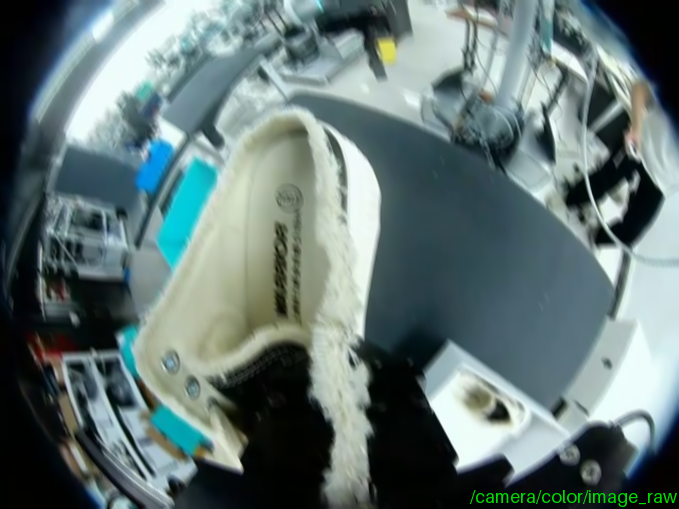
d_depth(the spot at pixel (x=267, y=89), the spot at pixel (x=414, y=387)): 161 cm
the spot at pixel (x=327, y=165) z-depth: 9 cm
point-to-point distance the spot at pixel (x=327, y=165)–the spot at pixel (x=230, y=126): 241 cm
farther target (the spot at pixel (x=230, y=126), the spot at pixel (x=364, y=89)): the spot at pixel (x=230, y=126)
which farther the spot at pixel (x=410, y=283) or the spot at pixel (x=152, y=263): the spot at pixel (x=152, y=263)
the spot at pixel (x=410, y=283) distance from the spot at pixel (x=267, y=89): 236 cm
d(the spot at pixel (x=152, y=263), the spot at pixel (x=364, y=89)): 207 cm
